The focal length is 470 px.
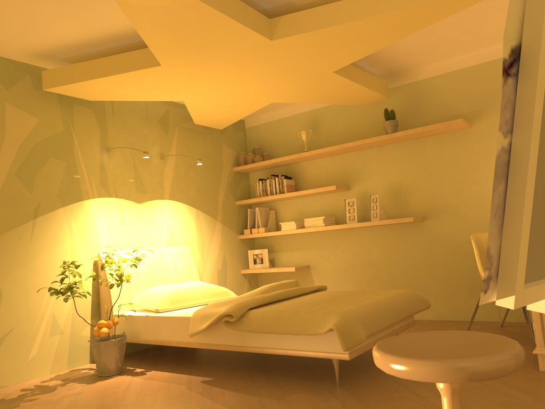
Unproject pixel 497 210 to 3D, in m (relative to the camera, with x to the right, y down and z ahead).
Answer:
(0.24, 0.01, 0.51)

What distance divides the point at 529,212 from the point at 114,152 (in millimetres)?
4132

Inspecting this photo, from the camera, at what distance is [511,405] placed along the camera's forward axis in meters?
2.17

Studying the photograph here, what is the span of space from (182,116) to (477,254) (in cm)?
316

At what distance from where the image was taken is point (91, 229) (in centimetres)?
397

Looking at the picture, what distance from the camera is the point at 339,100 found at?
4.53 m

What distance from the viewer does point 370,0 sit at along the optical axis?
2878 mm

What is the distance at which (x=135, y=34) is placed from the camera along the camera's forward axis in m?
3.37

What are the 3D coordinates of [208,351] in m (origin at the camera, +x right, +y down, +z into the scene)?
(-0.53, 1.21, 3.89)

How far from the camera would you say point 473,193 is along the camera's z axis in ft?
14.0

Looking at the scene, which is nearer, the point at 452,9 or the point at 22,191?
the point at 452,9

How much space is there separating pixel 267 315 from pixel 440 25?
2.57 m

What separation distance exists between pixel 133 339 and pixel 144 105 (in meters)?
2.23

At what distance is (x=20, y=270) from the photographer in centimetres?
346

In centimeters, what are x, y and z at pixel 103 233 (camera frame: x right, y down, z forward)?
(-145, 25, 406)

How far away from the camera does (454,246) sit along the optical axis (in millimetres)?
4363

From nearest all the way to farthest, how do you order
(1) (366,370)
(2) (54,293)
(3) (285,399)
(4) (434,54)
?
(3) (285,399) → (1) (366,370) → (2) (54,293) → (4) (434,54)

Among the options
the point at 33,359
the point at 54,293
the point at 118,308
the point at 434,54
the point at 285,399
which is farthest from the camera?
the point at 434,54

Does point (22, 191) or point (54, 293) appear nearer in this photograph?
point (54, 293)

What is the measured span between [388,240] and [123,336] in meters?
2.65

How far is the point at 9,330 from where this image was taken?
11.0 feet

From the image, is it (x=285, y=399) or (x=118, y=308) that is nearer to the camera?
(x=285, y=399)

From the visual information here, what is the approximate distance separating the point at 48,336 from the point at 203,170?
2305 millimetres
